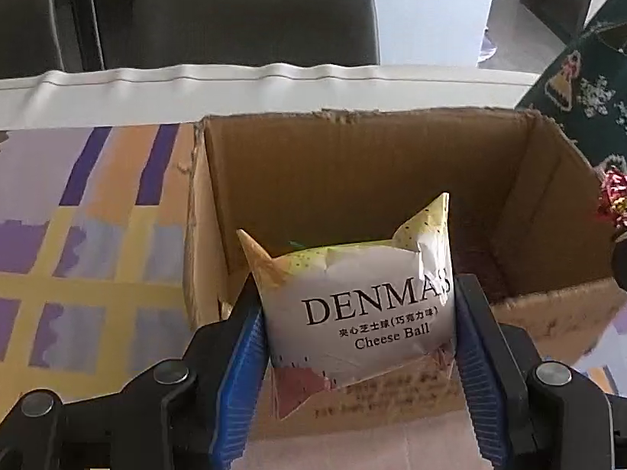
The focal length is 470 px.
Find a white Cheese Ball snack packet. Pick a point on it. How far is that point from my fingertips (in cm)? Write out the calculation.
Where the fingertips would meet: pixel (359, 288), depth ≈ 13.1 cm
White Cheese Ball snack packet: pixel (351, 313), depth ≈ 10.1 cm
Ahead = object depth − fingertip depth = 10.1 − 13.1 = -3.0 cm
Right of the fingertips ≈ -0.2 cm
Down from the fingertips ≈ -0.2 cm
Distance = √(ahead² + right² + down²) = √((-3.0)² + (-0.2)² + (-0.2)²) = 3.0 cm
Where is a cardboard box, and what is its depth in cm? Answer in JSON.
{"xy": [321, 179], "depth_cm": 31.1}
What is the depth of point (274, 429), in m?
0.244
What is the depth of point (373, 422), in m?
0.263
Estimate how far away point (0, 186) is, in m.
0.405
